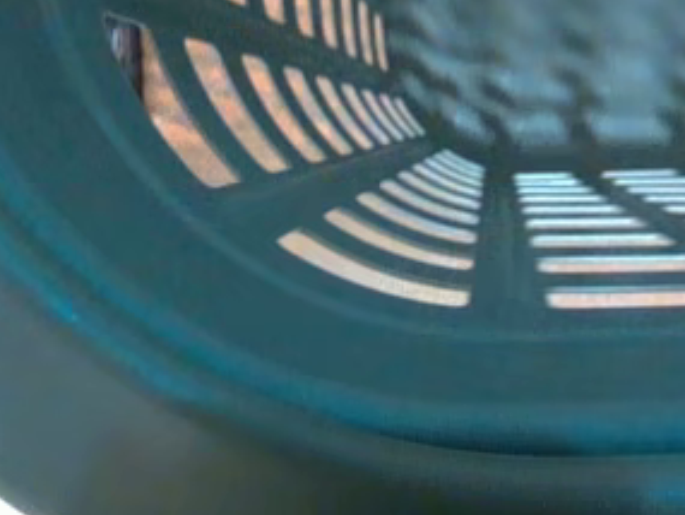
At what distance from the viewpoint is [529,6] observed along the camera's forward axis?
11.74 inches

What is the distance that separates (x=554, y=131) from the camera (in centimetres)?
30.6

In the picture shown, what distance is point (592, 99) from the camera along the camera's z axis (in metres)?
0.302

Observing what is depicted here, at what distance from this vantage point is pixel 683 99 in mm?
297

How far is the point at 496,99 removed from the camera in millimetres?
307

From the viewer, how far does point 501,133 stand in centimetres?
30.8

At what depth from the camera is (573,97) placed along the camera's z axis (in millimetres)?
303
